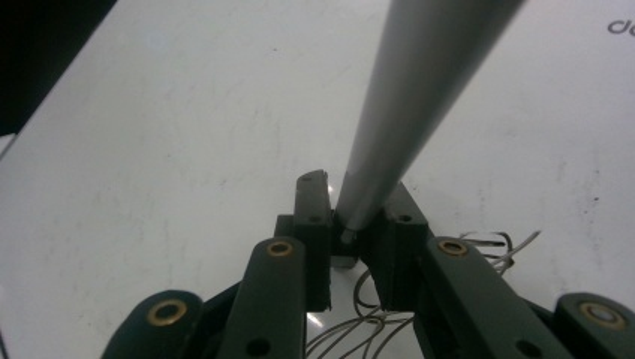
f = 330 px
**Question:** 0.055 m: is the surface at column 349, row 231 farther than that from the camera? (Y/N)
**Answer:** Y

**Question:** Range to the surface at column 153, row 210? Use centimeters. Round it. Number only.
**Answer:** 18

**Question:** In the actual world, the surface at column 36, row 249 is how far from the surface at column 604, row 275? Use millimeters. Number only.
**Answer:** 291

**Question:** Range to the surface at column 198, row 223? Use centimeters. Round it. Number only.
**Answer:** 16

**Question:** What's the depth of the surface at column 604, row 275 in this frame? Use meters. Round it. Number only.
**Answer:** 0.09

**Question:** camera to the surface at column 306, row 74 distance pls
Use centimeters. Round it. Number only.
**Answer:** 16

